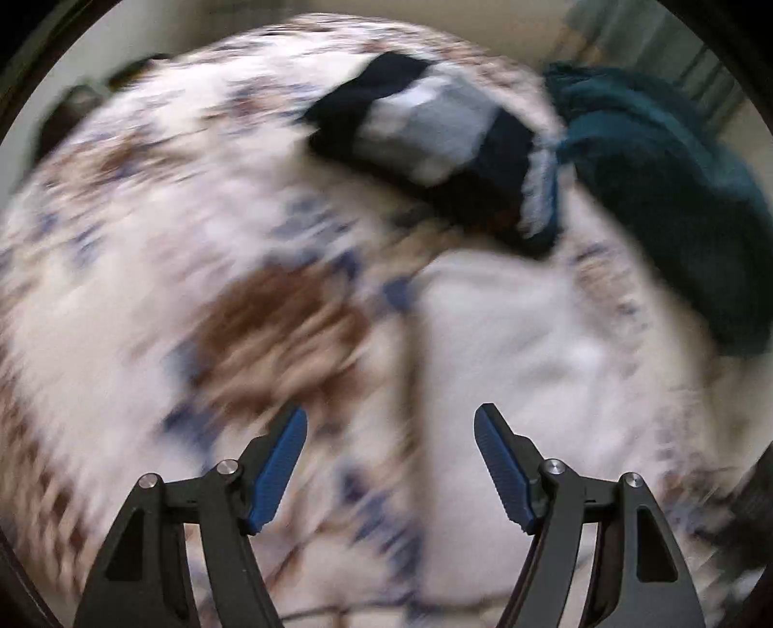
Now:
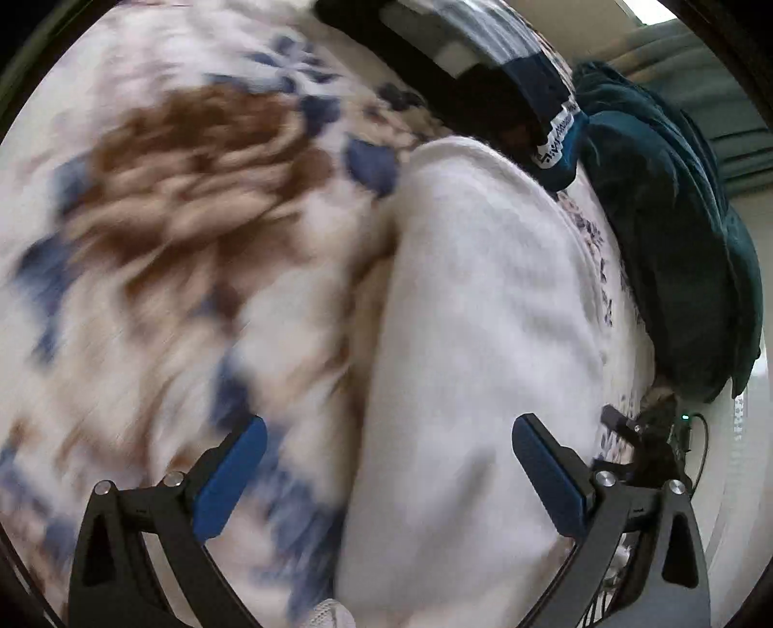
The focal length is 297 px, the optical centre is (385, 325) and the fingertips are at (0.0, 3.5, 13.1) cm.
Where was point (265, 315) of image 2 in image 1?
[361, 428]
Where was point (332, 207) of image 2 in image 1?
[388, 338]
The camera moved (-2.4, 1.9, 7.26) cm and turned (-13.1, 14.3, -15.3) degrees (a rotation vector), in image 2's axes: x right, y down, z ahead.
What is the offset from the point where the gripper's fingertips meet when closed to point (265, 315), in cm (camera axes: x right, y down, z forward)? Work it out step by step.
In image 1: (361, 428)
Lens distortion: too large to triangulate
Depth by eye ~ 14.1 cm
Right of the camera ~ -6.1 cm
Down from the camera ~ -0.5 cm
From the fingertips = (right, down, depth) - fingertips = (-6.1, -0.5, 14.1) - (0.0, 3.5, 13.1) = (-6.1, -4.0, 1.0) cm
Between the fingers? no
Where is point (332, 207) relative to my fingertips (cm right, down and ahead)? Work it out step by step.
In image 1: (388, 338)
Lens distortion: too large to triangulate
Depth by eye ~ 16.5 cm
Right of the camera ~ -3.2 cm
Down from the camera ~ -7.0 cm
From the fingertips = (right, down, depth) - fingertips = (-3.2, -7.0, 16.5) - (0.0, 3.5, 13.1) = (-3.2, -10.5, 3.4) cm
Between the fingers? no
